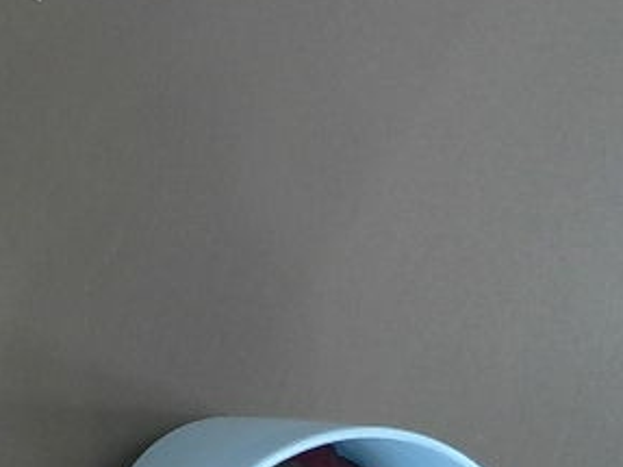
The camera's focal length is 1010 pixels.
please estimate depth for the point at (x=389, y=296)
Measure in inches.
Around 10.9in.
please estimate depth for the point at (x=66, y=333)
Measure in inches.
Around 9.6in.
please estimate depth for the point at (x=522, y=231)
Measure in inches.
Around 11.6in.
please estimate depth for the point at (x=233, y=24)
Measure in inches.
Around 10.3in.
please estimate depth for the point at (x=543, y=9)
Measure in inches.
Around 11.8in.
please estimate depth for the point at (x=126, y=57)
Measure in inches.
Around 9.9in.
